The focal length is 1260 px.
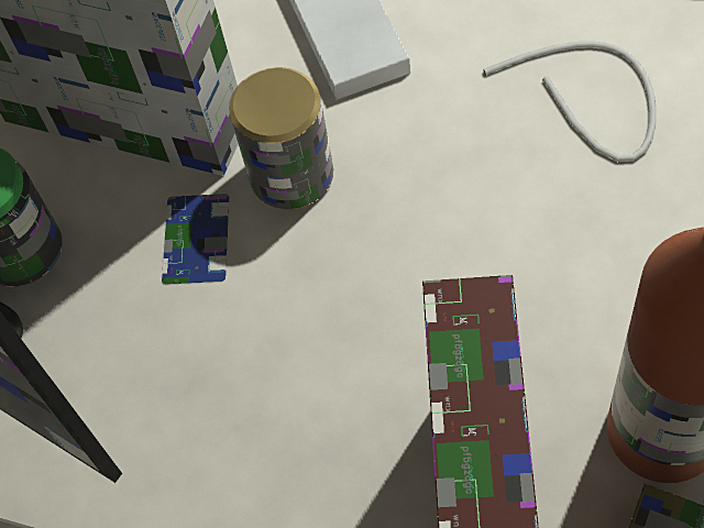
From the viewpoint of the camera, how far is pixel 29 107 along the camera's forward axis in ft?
3.671

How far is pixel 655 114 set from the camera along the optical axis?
1.095 meters

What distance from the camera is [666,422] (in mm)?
845

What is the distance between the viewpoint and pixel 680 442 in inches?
34.16

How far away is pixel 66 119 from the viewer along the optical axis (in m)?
1.115

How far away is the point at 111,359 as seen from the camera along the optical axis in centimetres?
103.5

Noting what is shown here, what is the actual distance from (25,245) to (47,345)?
0.279 ft

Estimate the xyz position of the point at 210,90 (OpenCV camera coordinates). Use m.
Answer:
(-0.115, -0.141, 1.031)

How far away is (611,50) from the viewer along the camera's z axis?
1135 millimetres

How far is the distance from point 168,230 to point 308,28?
0.230 meters

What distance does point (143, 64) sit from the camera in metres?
0.992

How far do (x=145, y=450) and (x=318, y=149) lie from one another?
0.912 feet

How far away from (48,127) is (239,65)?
18.0 cm

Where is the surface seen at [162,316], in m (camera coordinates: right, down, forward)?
(-0.157, 0.043, 1.050)

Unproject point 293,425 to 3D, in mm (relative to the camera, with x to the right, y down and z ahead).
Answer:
(-46, 127, 993)

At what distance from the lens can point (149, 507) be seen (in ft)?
3.187
